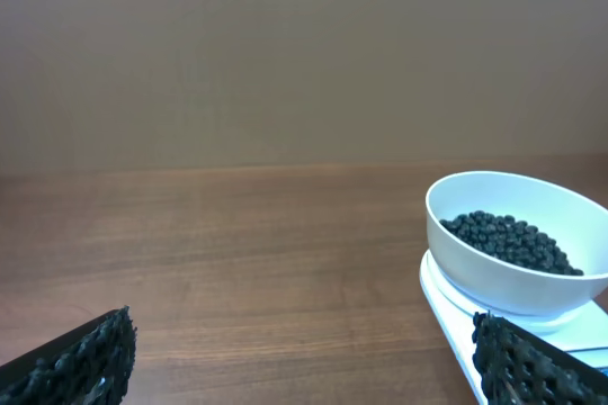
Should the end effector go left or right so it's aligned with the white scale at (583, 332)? right
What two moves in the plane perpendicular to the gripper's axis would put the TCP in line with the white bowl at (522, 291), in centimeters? 15.9 cm to the right, 10.8 cm down
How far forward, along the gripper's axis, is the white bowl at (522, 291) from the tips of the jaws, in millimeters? around 146 mm
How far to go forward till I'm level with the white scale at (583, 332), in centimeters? around 16.2 cm
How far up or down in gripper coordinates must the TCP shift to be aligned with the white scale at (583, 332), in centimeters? 16.6 cm down
